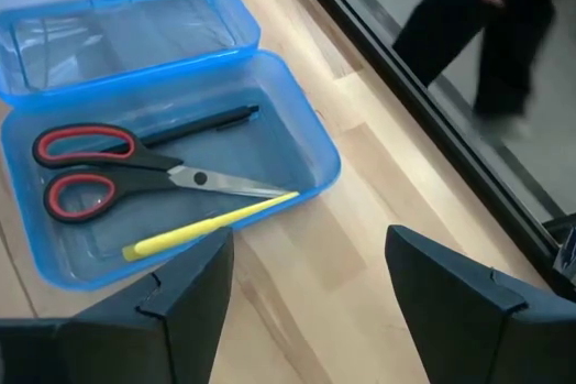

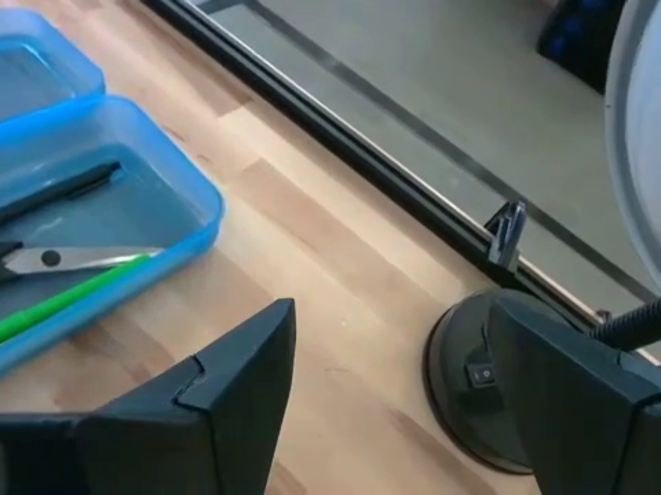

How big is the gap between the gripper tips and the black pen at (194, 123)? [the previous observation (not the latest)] 8.6 inches
